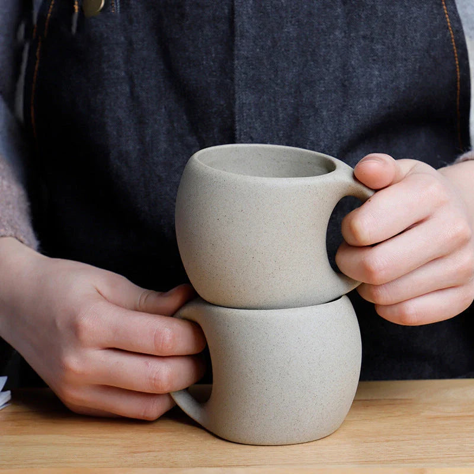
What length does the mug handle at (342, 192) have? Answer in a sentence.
The physical length of the mug handle at (342, 192) comes to roughly 7.4 cm.

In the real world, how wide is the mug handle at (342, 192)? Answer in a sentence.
The mug handle at (342, 192) has a width of 2.5 cm.

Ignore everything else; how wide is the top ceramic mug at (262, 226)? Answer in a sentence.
Side to side, the width of the top ceramic mug at (262, 226) is about 11.1 cm.

